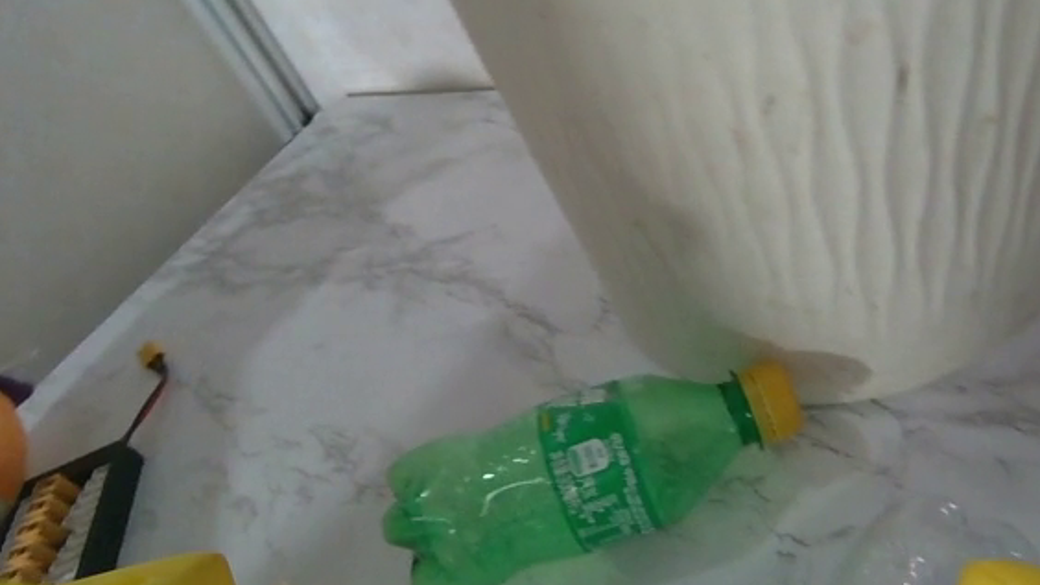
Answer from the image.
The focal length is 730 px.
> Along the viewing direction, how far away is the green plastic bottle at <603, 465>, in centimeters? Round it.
25 centimeters
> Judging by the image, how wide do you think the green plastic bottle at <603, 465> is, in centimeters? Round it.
5 centimeters
